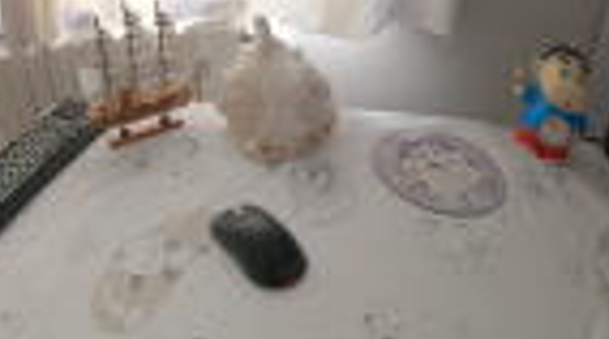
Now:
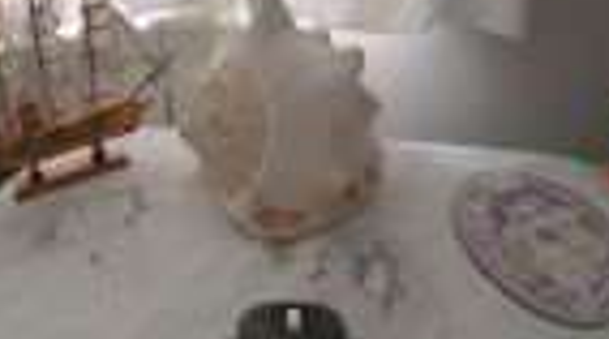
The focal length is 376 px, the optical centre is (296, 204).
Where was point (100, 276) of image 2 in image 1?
[179, 181]
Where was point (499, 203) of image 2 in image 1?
[406, 146]
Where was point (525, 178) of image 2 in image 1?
[433, 132]
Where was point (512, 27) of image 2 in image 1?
[443, 28]
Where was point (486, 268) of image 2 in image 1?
[385, 178]
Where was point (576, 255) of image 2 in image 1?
[452, 177]
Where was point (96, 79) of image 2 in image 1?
[167, 76]
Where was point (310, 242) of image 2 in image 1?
[289, 162]
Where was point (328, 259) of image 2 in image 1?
[297, 170]
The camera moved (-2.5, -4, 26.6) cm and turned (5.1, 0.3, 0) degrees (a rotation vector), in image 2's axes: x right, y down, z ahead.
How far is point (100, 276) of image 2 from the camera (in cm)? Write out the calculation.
Match in image 1: (179, 181)
Lens distortion: too large to triangulate
Estimated depth ≈ 24.2 cm
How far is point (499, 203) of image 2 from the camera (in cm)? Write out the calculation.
Match in image 1: (406, 146)
Lens distortion: too large to triangulate
Estimated depth ≈ 33.2 cm
